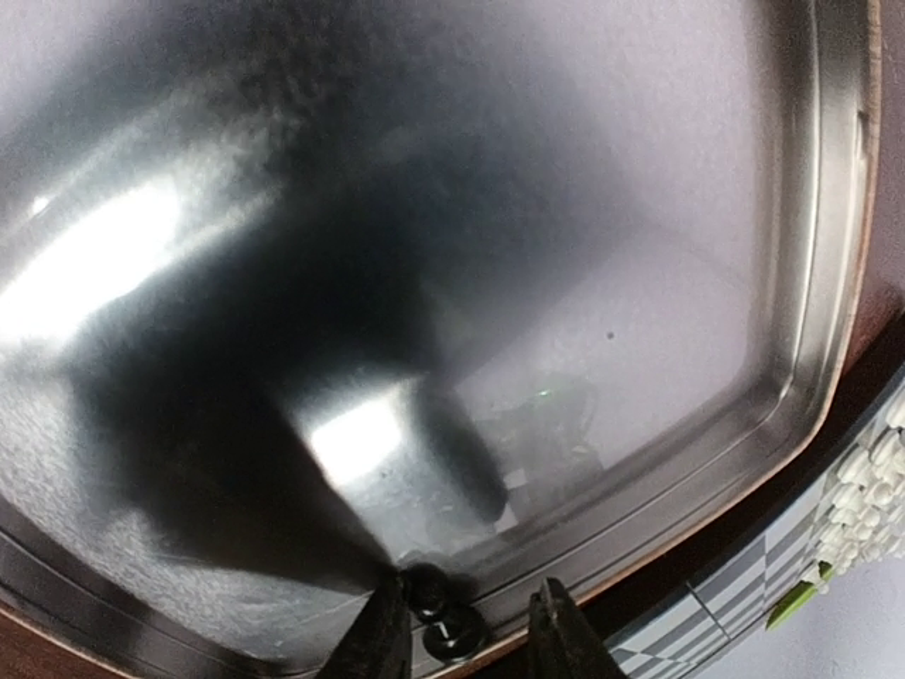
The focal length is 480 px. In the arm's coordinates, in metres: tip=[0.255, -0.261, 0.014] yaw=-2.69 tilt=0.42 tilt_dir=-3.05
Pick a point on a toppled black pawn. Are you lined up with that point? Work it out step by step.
Toppled black pawn: pixel (457, 635)
Spot straight below the gripper: (457, 574)
Gap right in the picture: about -0.004 m
Gap up in the picture: about -0.015 m
Picture right, in the arm's axes = (cos(yaw), sin(yaw)) = (cos(-2.69), sin(-2.69)) = (-0.900, -0.436)
Picture up, in the arm's axes = (-sin(yaw), cos(yaw)) = (0.436, -0.900)
Move = gap right * picture right + gap up * picture up = -0.004 * (-0.900, -0.436) + (-0.015) * (0.436, -0.900) = (-0.003, 0.015) m
New position = tip + move = (0.255, -0.261) + (-0.003, 0.015) = (0.252, -0.246) m
Length of the move = sqrt((-0.003)^2 + 0.015^2) = 0.015 m
Lined up (within 0.02 m)? 0.015 < 0.02, so yes
